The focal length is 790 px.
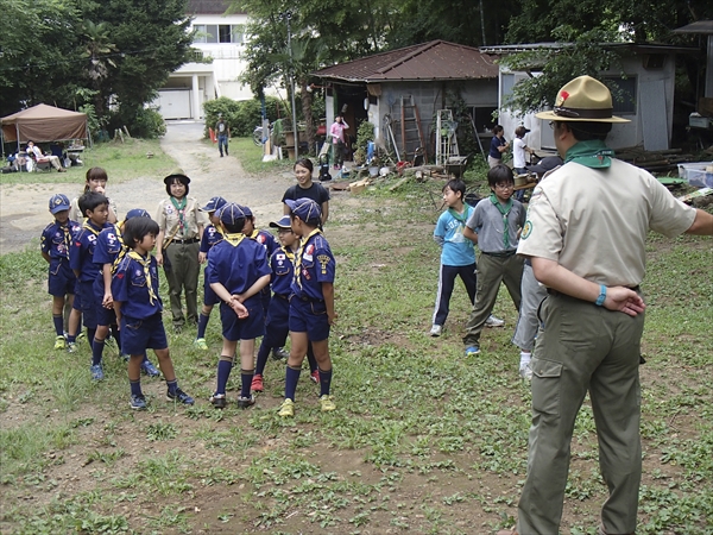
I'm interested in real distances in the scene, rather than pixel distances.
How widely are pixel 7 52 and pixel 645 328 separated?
3267 centimetres

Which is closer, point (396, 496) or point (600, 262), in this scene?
point (600, 262)

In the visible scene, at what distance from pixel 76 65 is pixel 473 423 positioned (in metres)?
36.1

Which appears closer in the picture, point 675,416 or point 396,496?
point 396,496

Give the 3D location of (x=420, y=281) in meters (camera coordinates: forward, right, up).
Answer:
(10.51, 0.84, -0.18)

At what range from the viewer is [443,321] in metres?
8.01

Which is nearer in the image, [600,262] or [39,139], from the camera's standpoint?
[600,262]

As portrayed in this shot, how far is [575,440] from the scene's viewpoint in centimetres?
529

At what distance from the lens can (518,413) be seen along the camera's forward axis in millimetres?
5855

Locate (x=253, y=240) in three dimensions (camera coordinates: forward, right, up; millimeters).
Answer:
(6449, -838, 218)

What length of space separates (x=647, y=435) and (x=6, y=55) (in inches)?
1372

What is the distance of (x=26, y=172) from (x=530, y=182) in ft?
62.8

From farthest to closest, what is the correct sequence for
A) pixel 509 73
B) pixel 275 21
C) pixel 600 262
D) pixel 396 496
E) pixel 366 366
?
pixel 275 21, pixel 509 73, pixel 366 366, pixel 396 496, pixel 600 262

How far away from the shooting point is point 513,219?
7020 millimetres

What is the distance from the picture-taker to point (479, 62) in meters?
23.4

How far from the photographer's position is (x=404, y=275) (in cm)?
1090

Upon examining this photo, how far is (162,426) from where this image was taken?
5.98 m

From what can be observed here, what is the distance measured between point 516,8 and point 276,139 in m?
9.55

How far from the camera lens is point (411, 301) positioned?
9391 mm

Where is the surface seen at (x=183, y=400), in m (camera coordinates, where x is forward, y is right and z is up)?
(6.49, -1.42, -1.09)

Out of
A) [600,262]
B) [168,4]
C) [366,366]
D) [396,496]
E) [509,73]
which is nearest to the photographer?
[600,262]

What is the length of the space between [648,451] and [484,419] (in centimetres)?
116

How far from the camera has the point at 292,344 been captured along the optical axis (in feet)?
19.9
